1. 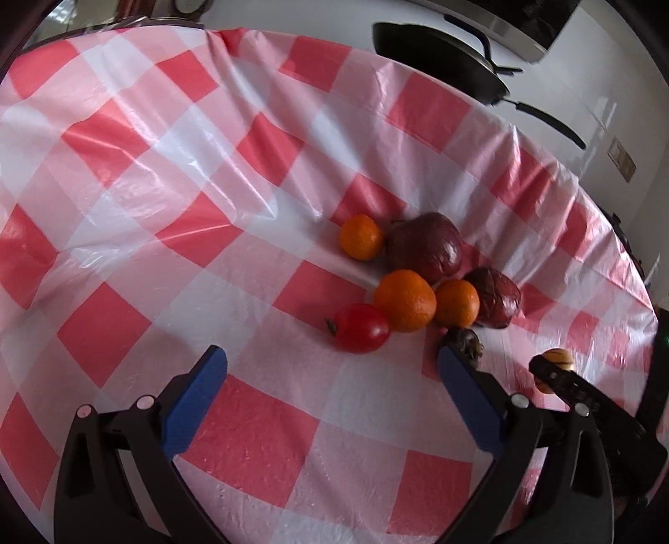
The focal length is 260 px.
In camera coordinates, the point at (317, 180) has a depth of 226 mm.
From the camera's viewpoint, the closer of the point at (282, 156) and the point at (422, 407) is the point at (422, 407).
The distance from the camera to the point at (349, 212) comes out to 236 mm.
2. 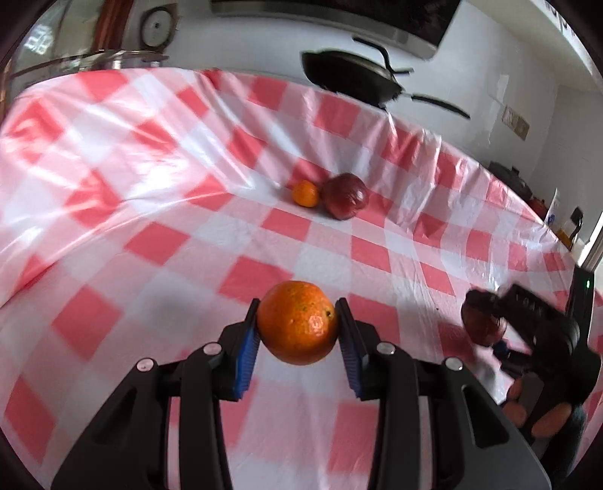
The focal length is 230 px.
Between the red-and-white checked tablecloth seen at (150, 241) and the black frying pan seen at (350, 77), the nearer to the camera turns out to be the red-and-white checked tablecloth.
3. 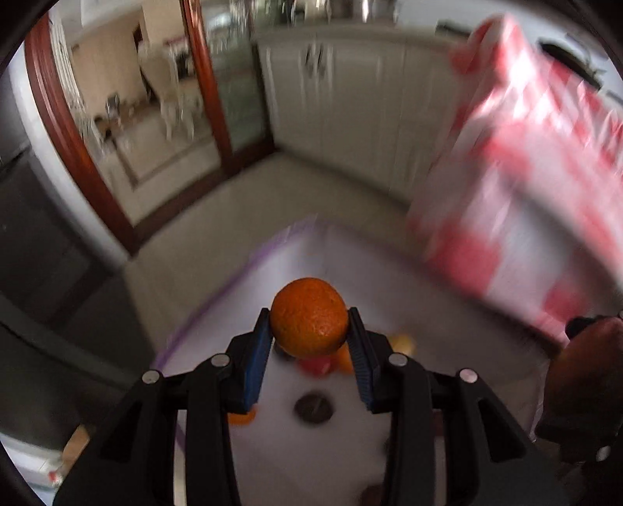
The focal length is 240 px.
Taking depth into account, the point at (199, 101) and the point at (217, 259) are 903 mm apart.
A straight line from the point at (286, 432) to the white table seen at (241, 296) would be 161 mm long.
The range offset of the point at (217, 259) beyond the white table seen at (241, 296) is 721 mm.
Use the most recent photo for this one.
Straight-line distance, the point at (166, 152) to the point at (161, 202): 637 mm.
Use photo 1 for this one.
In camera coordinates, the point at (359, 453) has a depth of 114 mm.
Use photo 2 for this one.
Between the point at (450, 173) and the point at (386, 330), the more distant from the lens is the point at (450, 173).
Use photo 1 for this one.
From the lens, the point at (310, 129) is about 205 mm away.
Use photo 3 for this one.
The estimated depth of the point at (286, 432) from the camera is 212 mm.
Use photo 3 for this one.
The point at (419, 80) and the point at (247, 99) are 1027 mm apart.
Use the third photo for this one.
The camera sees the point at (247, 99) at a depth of 1173 mm.
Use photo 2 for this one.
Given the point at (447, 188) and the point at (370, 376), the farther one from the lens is the point at (447, 188).
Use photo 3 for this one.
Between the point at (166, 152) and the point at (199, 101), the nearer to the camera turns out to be the point at (199, 101).
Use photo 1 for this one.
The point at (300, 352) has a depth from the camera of 149 mm.
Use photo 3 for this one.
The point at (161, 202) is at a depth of 1224 mm.
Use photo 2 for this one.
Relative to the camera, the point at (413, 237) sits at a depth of 362 mm.
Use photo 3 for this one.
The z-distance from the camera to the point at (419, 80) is 550 mm.
